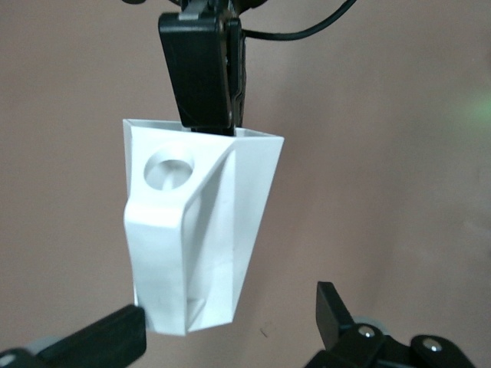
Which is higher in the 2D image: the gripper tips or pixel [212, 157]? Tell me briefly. Pixel [212, 157] is higher in the 2D image.
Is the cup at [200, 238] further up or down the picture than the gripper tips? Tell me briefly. The cup at [200, 238] is further up in the picture.
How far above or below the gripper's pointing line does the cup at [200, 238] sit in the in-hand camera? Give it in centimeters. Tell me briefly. Should be 3.1 cm up.
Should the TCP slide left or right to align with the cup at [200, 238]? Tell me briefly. My answer: left.
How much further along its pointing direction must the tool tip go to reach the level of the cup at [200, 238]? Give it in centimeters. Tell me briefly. Roughly 1.2 cm ahead of the tips.
